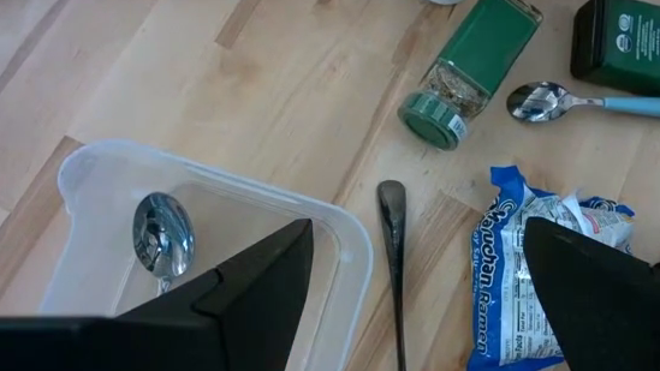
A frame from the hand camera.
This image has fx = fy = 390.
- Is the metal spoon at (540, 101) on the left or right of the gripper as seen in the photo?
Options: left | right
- right
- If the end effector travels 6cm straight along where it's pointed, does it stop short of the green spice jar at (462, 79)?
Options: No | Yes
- Yes
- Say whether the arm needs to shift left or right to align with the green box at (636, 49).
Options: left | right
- right
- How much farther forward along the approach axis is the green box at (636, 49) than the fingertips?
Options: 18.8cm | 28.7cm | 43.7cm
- 18.8cm
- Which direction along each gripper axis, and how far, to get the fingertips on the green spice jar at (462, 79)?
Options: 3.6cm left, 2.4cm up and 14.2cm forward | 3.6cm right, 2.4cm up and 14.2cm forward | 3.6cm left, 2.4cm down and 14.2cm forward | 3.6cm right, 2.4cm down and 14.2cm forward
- 3.6cm right, 2.4cm up and 14.2cm forward
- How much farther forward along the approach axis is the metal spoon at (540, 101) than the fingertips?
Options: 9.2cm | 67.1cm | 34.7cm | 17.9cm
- 17.9cm
